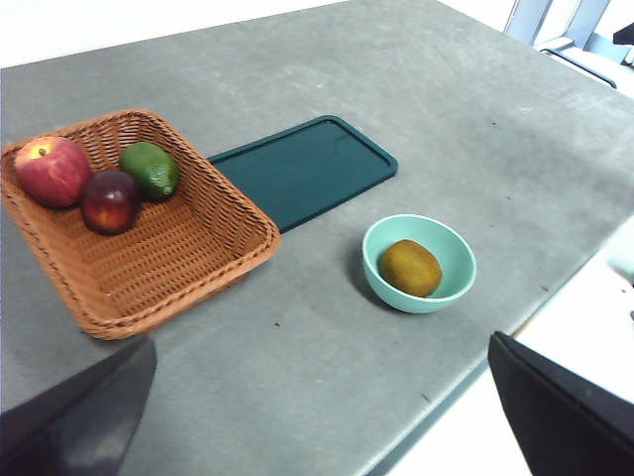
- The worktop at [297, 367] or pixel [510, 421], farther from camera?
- The worktop at [297, 367].
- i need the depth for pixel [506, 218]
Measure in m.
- 0.615 meters.
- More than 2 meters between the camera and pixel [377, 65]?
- No.
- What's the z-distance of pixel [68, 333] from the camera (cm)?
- 41.7 centimeters.
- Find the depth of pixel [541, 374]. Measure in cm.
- 9.6 centimeters.
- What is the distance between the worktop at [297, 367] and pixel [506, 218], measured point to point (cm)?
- 36.5 centimeters.
